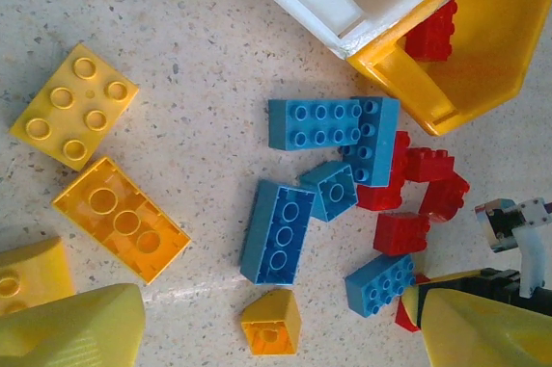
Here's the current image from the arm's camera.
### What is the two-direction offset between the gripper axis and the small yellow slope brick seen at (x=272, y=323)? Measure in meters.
0.006 meters to the left, 0.133 meters down

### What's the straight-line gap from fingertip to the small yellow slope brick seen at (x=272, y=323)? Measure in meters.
0.172 meters

